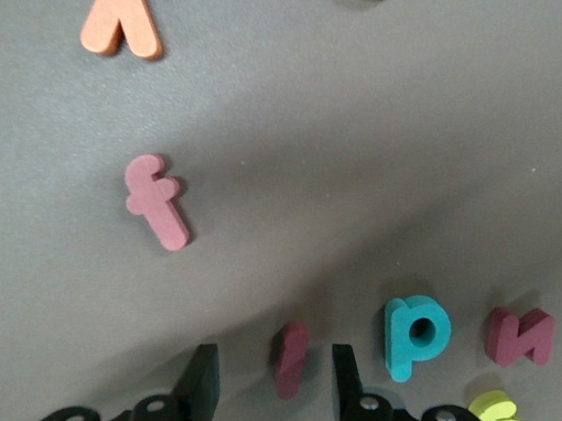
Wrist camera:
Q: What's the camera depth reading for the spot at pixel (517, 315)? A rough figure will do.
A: 17 centimeters
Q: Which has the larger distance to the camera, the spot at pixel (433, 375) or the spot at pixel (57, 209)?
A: The spot at pixel (433, 375)
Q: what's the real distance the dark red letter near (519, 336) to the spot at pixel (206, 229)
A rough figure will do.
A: 13 centimeters
